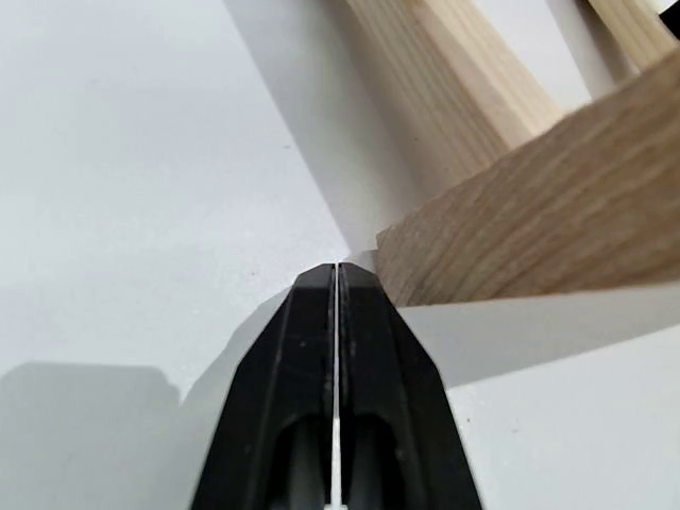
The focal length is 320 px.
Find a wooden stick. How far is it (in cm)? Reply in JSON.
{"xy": [575, 211], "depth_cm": 5.0}
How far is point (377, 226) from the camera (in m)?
0.12
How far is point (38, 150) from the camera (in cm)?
10.0
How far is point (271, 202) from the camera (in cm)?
11.3
